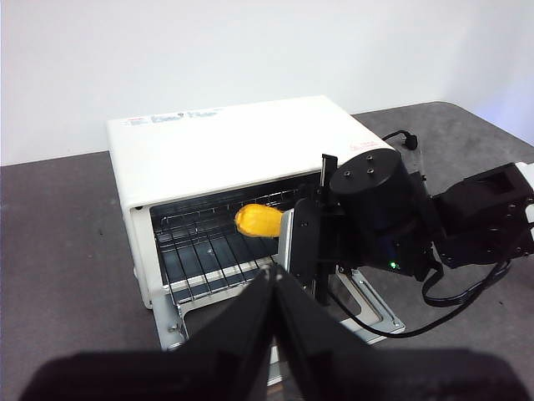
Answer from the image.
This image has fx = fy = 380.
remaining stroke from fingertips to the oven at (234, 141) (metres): 0.395
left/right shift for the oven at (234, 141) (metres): left: 0.053
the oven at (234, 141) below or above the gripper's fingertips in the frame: above
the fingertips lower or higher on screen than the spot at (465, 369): higher
